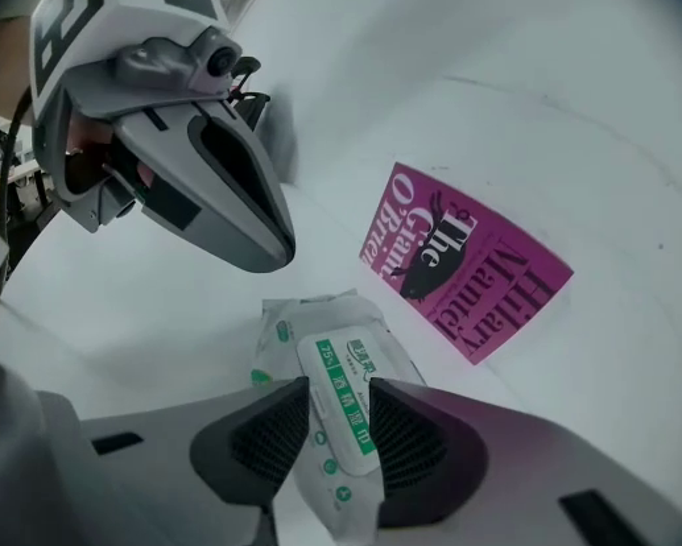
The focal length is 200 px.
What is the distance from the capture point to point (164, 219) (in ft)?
0.217

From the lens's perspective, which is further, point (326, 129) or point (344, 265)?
point (326, 129)

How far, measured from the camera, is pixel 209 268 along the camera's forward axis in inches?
10.86

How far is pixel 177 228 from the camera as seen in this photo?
7.1 cm

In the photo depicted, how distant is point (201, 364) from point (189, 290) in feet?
0.378

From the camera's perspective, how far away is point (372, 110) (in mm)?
309

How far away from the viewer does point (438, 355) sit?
8.84 inches

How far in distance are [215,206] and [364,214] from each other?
12.90 inches

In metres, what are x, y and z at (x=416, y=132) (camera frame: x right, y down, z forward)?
(0.113, -0.213, 0.259)

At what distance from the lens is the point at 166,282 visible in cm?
23.4

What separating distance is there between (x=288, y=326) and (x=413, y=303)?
192 mm

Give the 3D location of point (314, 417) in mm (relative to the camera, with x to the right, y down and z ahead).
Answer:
(-17, 91, 107)

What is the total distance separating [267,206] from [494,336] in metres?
0.265

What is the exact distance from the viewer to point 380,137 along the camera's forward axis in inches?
12.27

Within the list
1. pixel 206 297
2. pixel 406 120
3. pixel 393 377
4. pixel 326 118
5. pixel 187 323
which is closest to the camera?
pixel 393 377

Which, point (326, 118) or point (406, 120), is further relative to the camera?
point (326, 118)

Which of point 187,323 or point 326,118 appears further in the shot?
point 326,118

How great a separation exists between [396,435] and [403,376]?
0.074 meters

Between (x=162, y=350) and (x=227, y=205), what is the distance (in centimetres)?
21.3

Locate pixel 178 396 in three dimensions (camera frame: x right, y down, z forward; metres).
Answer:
(-0.162, 0.120, 0.143)

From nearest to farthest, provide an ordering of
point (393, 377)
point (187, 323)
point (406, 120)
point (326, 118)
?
point (393, 377) < point (187, 323) < point (406, 120) < point (326, 118)

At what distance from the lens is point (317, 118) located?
17.19 inches

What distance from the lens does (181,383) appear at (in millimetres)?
153
